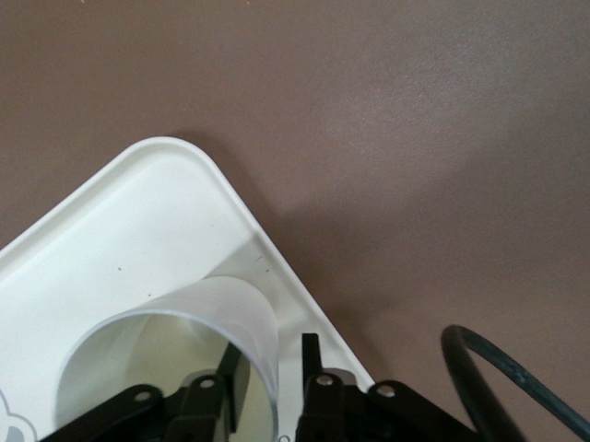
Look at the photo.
The spot at pixel [37, 161] has a depth from the camera of 20 cm.
Relative to the camera, the spot at pixel [285, 386] sits at a depth of 20 cm.
The z-distance from the camera to the cup wall near [245, 318] is 14 cm.
The spot at pixel [72, 374] sits 12 cm from the camera.
Along the camera's viewing axis, the spot at pixel [191, 42] is 19 cm out.
